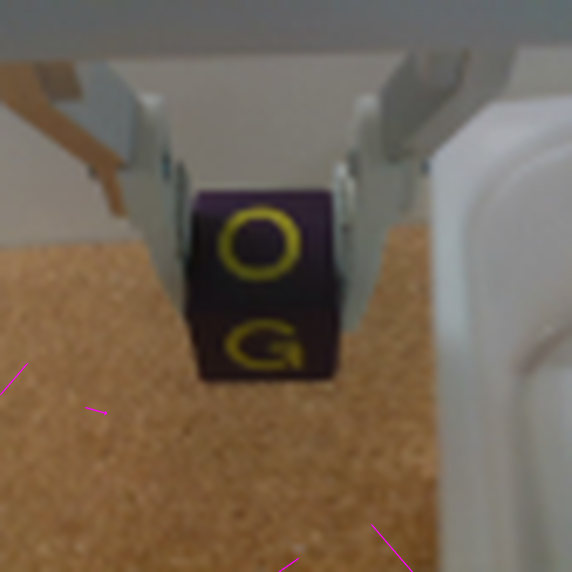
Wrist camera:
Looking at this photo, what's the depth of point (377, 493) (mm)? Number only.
293

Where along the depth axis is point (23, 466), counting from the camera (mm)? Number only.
323

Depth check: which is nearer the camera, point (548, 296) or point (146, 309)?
point (548, 296)

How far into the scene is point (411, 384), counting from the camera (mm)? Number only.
334

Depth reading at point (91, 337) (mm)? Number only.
379

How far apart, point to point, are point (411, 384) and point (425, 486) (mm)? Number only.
54

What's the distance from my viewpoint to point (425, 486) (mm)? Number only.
293

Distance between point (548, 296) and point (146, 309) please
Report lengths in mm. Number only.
207

